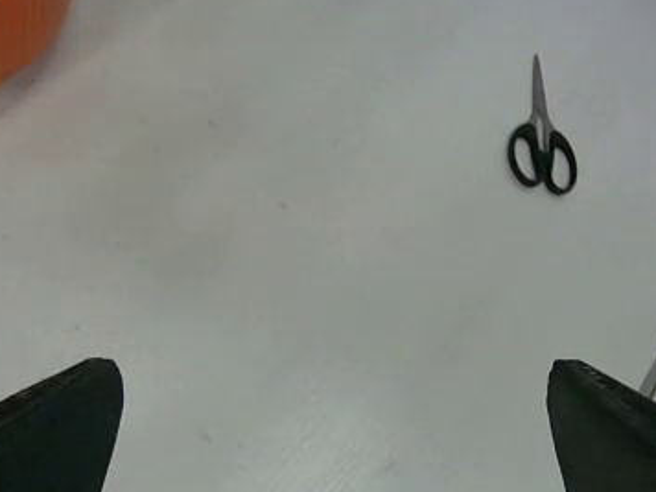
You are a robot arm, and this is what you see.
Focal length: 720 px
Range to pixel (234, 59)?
46.2 centimetres

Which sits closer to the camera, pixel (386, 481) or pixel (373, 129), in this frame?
pixel (386, 481)

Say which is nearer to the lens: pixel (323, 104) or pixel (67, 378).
pixel (67, 378)

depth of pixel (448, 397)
43.9 centimetres

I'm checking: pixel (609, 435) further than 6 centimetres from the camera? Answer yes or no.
yes

